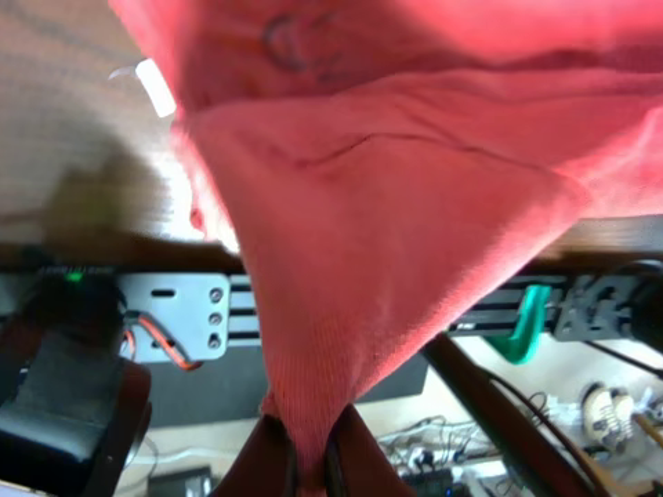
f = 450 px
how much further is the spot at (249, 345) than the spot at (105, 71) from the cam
0.089m
